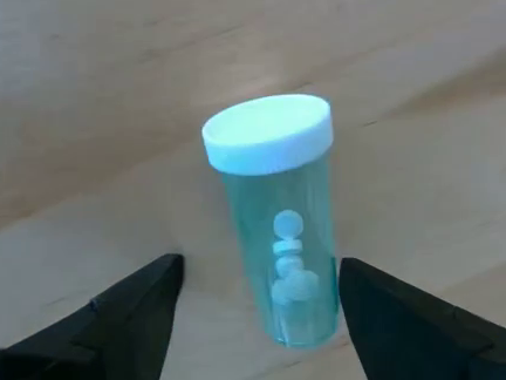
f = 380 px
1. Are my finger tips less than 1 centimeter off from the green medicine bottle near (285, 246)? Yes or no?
no
